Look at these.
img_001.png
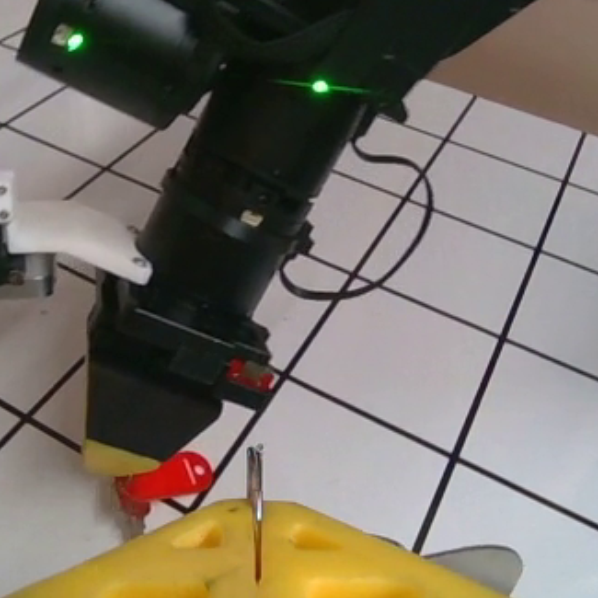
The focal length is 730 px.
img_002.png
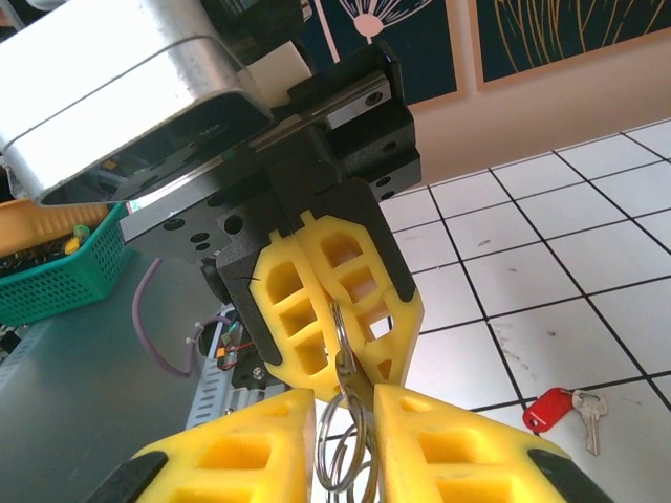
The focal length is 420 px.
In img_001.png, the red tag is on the left.
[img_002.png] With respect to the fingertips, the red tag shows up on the right side of the frame.
